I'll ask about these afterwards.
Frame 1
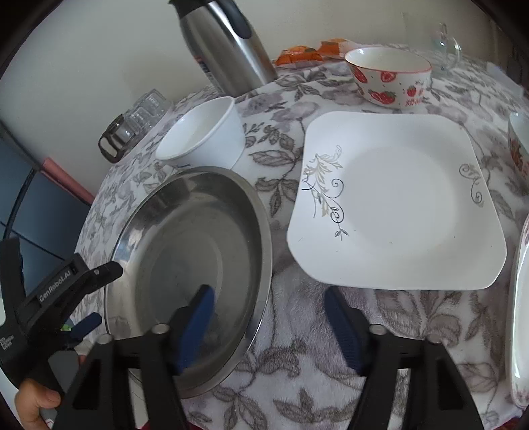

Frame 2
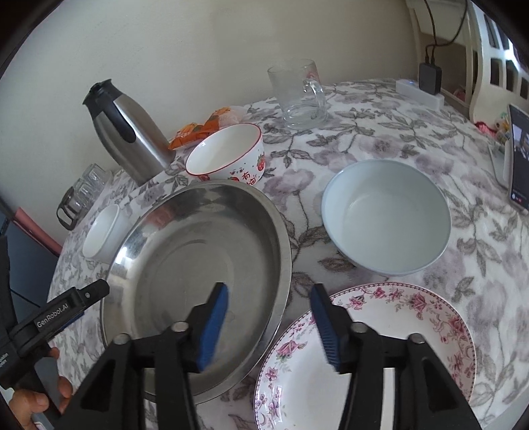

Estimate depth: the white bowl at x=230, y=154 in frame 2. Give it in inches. approximately 12.9 inches
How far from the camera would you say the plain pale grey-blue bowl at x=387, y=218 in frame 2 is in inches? approximately 6.7 inches
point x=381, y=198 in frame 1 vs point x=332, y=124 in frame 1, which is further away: point x=332, y=124 in frame 1
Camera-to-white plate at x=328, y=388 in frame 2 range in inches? approximately 4.6 inches
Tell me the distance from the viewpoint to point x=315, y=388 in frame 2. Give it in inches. approximately 4.7 inches
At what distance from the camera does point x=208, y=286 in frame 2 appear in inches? approximately 7.3 inches
